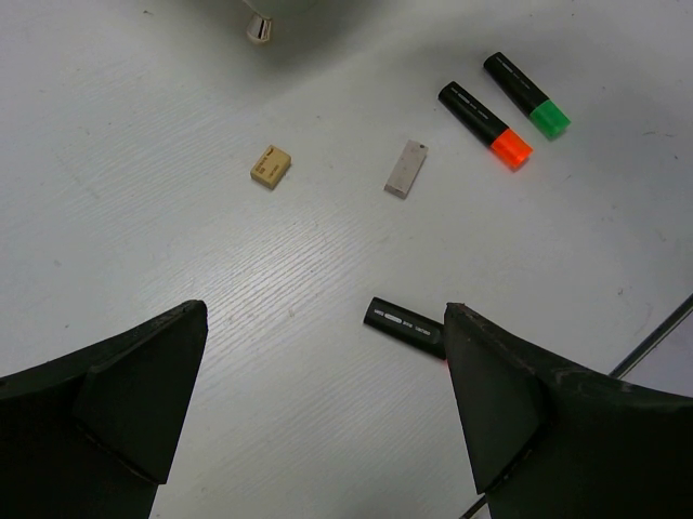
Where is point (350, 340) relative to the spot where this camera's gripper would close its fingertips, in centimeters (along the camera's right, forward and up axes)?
(1.5, 19.8, -4.6)

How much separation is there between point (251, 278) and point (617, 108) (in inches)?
16.54

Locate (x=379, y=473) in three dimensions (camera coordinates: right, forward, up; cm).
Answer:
(3.1, 32.2, -15.9)

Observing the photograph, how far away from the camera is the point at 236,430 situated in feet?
1.04

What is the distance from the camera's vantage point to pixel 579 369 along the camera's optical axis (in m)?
0.09

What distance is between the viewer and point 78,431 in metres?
0.08

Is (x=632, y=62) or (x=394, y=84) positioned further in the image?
(x=632, y=62)

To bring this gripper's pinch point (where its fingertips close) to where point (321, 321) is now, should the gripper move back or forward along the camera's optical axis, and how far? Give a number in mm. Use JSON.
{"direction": "forward", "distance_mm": 199}

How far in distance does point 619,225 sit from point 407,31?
0.29 m

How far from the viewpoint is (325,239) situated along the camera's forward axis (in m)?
0.37

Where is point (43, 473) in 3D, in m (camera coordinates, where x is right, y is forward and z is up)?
(-0.049, 0.069, -0.035)

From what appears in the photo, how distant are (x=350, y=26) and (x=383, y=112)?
107 mm

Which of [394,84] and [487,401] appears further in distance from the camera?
[394,84]

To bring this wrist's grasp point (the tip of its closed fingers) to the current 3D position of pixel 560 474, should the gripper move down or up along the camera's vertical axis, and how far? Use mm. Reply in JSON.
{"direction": "down", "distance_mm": 19}

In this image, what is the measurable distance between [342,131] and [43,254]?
0.28m

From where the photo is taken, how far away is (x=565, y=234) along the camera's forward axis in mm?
398

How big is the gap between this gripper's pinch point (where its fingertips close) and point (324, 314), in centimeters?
20.3

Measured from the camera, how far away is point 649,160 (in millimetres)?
433

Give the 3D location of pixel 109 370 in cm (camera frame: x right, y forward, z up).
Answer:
(-4.7, 8.7, -2.2)

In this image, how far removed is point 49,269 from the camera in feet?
1.10

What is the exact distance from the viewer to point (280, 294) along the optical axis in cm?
35.1

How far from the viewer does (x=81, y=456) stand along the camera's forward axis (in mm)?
79

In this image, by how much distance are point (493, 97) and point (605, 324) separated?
0.804ft

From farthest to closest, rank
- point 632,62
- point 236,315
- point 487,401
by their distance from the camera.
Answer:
1. point 632,62
2. point 236,315
3. point 487,401

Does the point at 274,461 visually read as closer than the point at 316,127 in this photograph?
Yes

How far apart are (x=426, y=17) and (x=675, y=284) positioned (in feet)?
1.20

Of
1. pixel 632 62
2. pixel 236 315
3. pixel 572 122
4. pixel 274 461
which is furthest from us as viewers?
pixel 632 62
